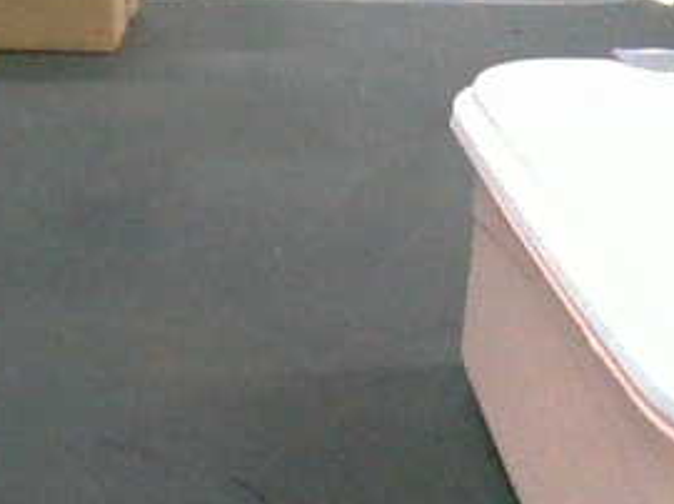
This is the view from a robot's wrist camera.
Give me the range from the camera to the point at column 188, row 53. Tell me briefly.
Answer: About 116.5cm.
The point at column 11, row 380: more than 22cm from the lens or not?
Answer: Yes
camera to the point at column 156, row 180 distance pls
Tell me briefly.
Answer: I'd estimate 79.5cm.
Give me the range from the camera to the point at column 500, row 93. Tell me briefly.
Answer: About 46.3cm from the camera.
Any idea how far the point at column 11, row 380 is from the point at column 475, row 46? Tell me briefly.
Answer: It's about 87.8cm.
